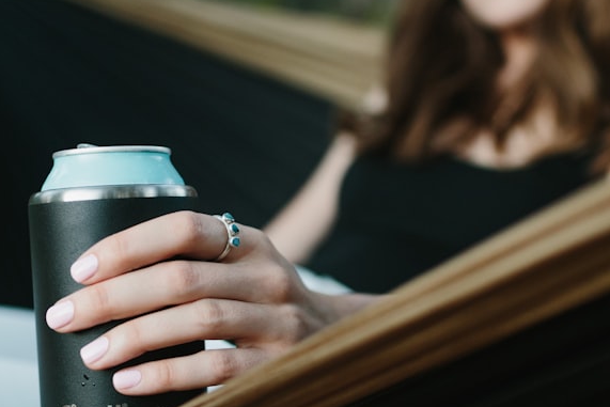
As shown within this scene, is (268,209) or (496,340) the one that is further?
(268,209)

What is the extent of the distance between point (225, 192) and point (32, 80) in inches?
20.3

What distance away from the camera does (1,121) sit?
215cm

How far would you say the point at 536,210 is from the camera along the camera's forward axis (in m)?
1.60

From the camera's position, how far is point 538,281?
1.99 feet

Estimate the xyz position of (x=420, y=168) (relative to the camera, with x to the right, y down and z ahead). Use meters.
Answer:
(0.21, -0.06, 1.77)

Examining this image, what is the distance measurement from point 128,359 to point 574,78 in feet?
3.95

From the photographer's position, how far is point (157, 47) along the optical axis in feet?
7.59

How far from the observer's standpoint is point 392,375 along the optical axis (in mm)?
692

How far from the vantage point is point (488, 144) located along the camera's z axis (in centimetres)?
176

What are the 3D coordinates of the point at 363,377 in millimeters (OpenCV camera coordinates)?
(43, 126, 691)

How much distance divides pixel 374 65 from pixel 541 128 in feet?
2.67

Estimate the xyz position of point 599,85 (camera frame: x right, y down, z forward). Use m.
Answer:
(0.50, -0.20, 1.68)

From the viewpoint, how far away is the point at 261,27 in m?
2.41

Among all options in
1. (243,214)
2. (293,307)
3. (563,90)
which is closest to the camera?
(293,307)

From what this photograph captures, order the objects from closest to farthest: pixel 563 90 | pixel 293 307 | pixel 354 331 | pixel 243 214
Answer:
pixel 354 331 < pixel 293 307 < pixel 563 90 < pixel 243 214

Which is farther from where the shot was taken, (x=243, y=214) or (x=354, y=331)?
(x=243, y=214)

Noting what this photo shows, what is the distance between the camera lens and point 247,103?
239cm

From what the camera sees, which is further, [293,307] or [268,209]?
[268,209]

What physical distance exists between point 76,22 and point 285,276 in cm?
165

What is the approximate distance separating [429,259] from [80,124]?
92 cm

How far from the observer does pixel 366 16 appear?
904 centimetres

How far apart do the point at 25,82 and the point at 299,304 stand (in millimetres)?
1576
